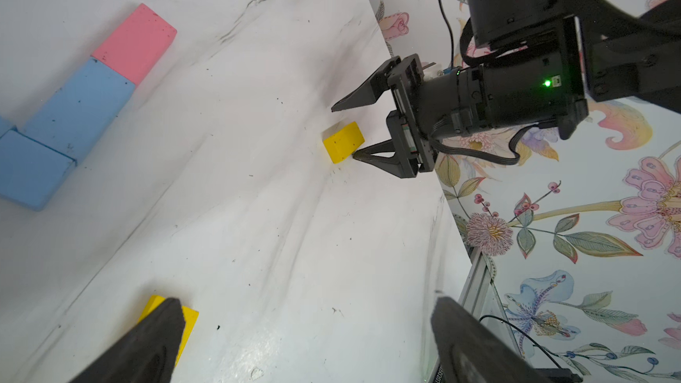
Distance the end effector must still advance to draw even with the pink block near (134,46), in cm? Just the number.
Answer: 14.2
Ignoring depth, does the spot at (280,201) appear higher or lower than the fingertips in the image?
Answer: higher
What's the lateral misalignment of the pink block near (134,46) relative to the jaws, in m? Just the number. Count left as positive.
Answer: 0.125
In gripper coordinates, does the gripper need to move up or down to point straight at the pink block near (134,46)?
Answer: up
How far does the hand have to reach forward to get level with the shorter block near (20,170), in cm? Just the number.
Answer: 5.7
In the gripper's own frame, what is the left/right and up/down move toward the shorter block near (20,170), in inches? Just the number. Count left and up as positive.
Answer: [5.9, 1.0]
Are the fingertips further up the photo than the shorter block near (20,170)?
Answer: no
